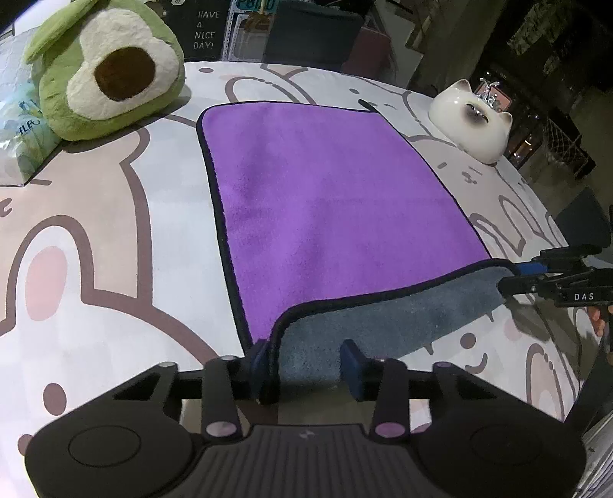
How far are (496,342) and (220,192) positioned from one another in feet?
0.961

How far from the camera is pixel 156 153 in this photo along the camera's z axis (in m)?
0.233

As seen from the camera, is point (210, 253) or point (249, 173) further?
point (249, 173)

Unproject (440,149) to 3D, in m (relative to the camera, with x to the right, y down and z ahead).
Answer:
(0.228, -0.220, 0.409)

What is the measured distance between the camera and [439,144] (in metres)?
0.420

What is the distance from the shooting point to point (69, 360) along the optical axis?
0.430 feet

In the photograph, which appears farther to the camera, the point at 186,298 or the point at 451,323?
the point at 451,323

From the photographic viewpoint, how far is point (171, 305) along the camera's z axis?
0.563 ft

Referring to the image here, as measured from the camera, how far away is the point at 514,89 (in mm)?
1738

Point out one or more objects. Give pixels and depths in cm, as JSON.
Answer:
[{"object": "purple towel", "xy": [326, 199], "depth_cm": 24.9}, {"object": "bunny-print counter", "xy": [96, 268], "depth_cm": 16.5}]

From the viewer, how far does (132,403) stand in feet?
0.209

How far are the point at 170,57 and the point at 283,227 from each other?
0.244m

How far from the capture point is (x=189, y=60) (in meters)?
1.381

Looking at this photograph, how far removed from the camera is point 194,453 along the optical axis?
0.051 metres

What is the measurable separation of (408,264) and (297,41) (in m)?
1.091

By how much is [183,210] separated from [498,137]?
0.543 m

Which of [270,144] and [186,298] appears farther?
[270,144]

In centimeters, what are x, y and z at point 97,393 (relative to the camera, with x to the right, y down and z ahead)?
(-12.6, 6.8, 12.9)
